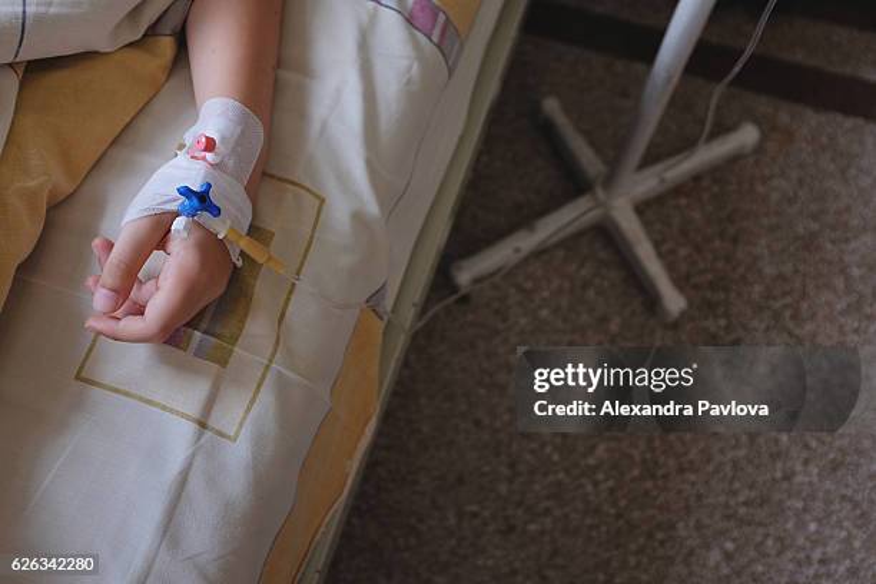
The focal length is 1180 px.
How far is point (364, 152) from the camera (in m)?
0.980
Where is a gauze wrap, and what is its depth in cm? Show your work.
Pixel: (209, 166)
Edge pixels: (123, 225), (252, 113)
Size in the image = sqrt((252 - 123)**2 + (225 - 113)**2) = 171 px
Physical size ~ 13.5 cm
Depth = focal length * physical size / size in the image = 1180 * 13.5 / 171 = 93.2 cm
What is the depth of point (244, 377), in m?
0.916
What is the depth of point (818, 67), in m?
1.547
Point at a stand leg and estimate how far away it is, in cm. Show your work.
Pixel: (594, 209)
Edge pixels: (454, 275), (757, 132)
Size in the image = sqrt((757 - 454)**2 + (275 - 132)**2) = 335 px
Physical size ~ 40.9 cm
Depth = focal length * physical size / size in the image = 1180 * 40.9 / 335 = 144.1 cm
